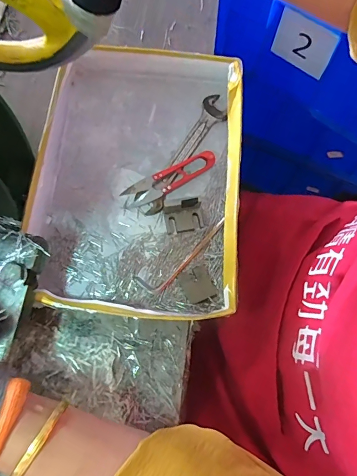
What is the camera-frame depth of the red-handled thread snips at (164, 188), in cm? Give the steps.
Edge pixels: (120, 196), (213, 153)
Real size across the view ≈ 11.8 cm
Apparent size = √((213 − 120)² + (196 − 153)²) = 102 px
Focal length ≈ 370 px
Distance = focal length × real size / apparent size = 370 × 11.8 / 102 = 42.8 cm
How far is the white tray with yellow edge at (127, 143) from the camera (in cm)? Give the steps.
Edge pixels: (136, 48), (136, 318)
Real size across the view ≈ 30.4 cm
Apparent size = 318 − 48 = 270 px
Distance = focal length × real size / apparent size = 370 × 30.4 / 270 = 41.7 cm
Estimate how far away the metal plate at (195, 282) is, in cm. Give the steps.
Edge pixels: (190, 269), (205, 301)
Real size across the view ≈ 3.7 cm
Apparent size = √((205 − 190)² + (301 − 269)²) = 35 px
Distance = focal length × real size / apparent size = 370 × 3.7 / 35 = 39.1 cm
